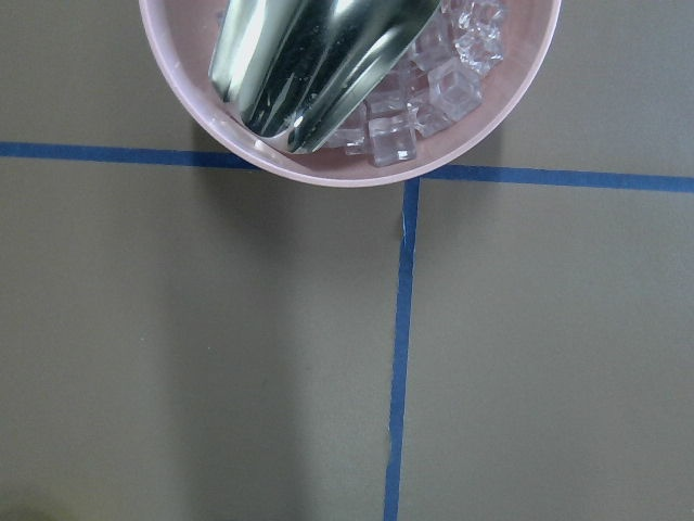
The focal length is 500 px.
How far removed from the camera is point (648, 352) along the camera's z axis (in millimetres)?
346

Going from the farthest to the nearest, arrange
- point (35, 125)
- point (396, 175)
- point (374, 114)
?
1. point (35, 125)
2. point (374, 114)
3. point (396, 175)

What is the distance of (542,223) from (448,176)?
0.234ft

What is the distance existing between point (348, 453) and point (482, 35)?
281 mm

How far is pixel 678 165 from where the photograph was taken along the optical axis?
335 millimetres

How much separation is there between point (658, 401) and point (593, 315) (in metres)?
0.078

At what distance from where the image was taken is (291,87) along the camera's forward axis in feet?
0.874

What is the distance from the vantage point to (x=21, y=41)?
0.332 metres

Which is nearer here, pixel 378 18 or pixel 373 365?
pixel 378 18

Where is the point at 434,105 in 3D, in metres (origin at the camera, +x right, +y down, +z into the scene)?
(0.049, -0.087, 0.284)

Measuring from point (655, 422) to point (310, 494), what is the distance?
0.248m

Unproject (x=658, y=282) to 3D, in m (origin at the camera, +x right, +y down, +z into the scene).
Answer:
(0.212, 0.016, 0.341)

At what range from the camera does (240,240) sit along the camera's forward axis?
13.45 inches

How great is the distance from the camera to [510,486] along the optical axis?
35.4 cm

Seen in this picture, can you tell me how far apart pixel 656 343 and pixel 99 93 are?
1.360ft

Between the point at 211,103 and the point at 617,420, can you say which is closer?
the point at 211,103

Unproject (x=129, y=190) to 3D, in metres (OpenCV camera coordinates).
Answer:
(-0.148, -0.046, 0.339)

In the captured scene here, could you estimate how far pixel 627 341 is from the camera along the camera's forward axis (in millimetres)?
345

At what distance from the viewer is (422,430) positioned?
351 millimetres

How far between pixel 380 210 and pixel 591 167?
14.4cm

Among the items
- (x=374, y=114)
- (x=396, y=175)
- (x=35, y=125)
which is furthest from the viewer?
(x=35, y=125)

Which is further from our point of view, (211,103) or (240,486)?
(240,486)

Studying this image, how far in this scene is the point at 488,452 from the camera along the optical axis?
0.352 m
